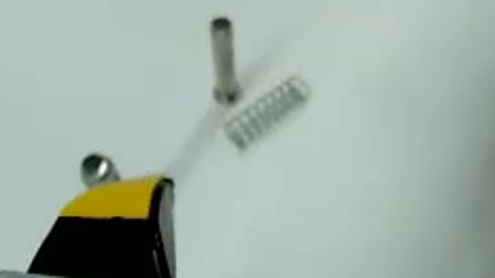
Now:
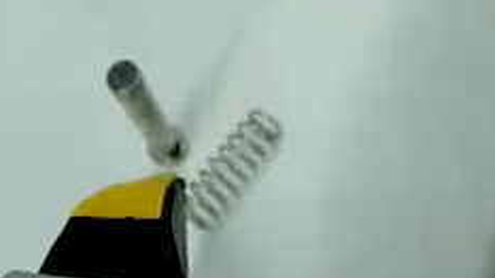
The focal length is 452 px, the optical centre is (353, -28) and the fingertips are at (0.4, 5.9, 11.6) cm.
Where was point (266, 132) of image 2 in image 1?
[298, 94]
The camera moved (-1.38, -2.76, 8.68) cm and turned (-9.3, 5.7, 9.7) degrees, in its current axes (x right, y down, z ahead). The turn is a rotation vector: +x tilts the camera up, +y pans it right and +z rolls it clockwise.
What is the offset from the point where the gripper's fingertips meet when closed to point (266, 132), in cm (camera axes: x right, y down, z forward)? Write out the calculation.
In image 1: (298, 94)
Lens distortion: large, but it has little effect on this depth
Corrected for the turn = (298, 94) rotated by (9.3, -5.7, -9.7) degrees = (269, 31)
Parallax in y = 31 - 132 = -101 px
Pixels from centre = 31 - (-28) = 59 px
Depth = (focal length × move down - pixels from centre × move ahead) / parallax = (452 × (-2.76) - 59 × 8.68) / (-101) = (-1247.52 - 512.12) / (-101) = -1759.64 / (-101) = 17.4 cm
Right of the camera ≈ -3.6 cm
Down from the camera ≈ 6.5 cm
From the fingertips = (right, down, depth) - fingertips = (-3.6, 6.5, 17.4) - (0.4, 5.9, 11.6) = (-4.0, 0.6, 5.8) cm
Between the fingers? no
